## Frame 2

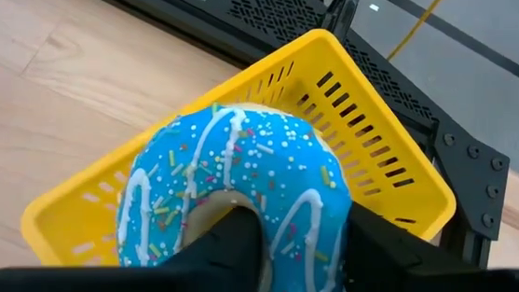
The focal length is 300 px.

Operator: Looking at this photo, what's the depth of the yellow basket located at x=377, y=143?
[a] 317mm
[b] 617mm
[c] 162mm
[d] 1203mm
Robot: [c]
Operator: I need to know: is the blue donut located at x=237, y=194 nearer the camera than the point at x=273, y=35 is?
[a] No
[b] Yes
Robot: [b]
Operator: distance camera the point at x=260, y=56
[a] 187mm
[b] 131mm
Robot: [a]
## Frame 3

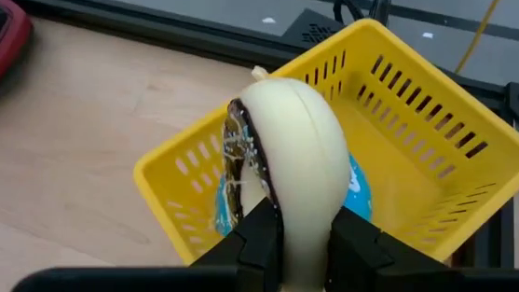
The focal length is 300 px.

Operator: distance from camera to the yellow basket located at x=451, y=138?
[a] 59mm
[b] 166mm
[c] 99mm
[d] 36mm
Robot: [b]
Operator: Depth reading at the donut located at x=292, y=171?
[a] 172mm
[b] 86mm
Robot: [b]
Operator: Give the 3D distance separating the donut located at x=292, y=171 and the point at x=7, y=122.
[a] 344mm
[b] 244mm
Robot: [b]
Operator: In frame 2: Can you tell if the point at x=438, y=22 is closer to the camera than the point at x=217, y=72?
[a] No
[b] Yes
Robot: [a]
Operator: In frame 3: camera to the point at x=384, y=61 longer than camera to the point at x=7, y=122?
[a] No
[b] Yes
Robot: [a]
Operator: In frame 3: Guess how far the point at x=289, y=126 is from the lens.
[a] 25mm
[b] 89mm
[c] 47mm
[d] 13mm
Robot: [b]
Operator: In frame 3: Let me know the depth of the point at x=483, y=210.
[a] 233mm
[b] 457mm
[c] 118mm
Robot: [c]
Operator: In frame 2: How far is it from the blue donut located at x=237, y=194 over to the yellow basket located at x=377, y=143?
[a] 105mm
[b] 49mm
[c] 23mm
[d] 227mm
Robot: [a]
